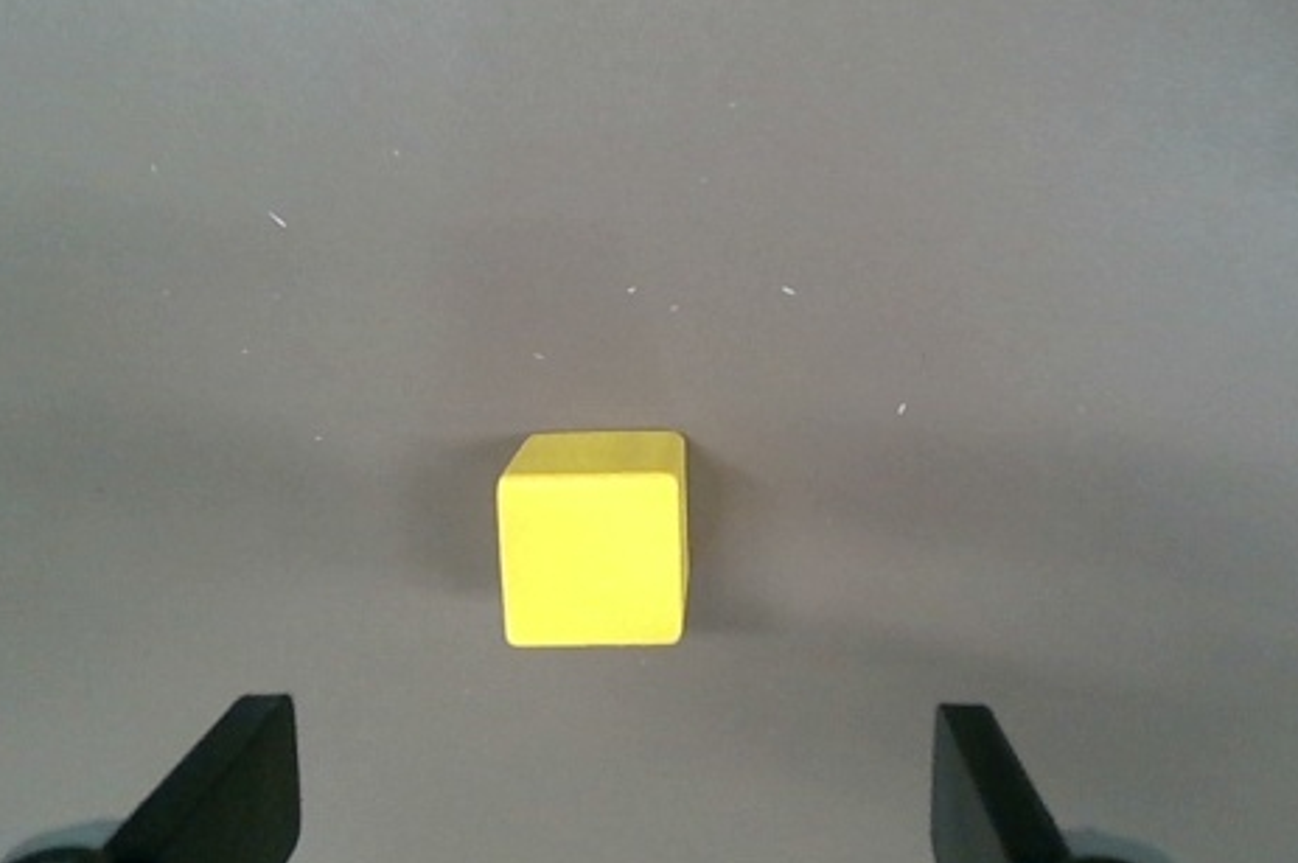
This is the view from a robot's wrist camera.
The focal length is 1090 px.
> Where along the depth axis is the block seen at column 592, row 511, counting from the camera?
The depth is 28.6 centimeters.
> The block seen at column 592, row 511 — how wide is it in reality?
Somewhere near 4.9 centimeters.
